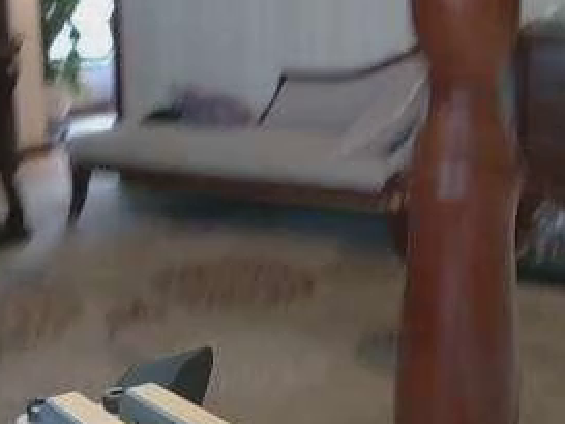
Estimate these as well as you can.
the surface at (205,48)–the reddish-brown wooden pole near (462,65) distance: 142.6 in
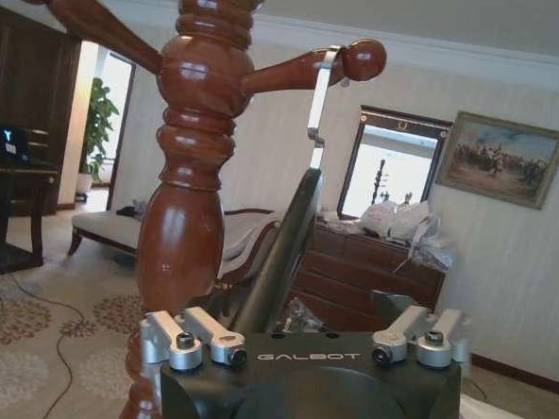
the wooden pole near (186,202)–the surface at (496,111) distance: 128.3 in
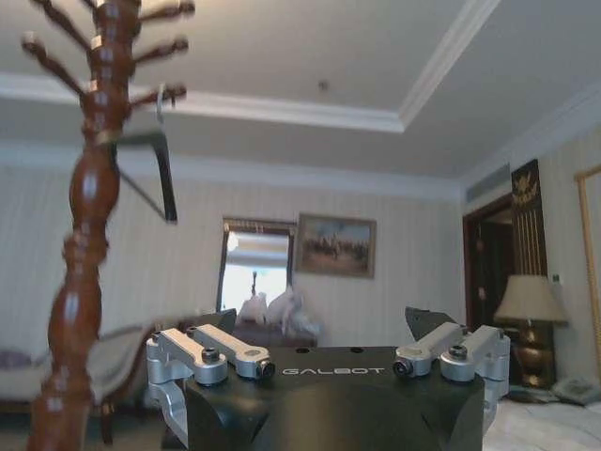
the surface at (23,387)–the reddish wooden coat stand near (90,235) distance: 111.1 in
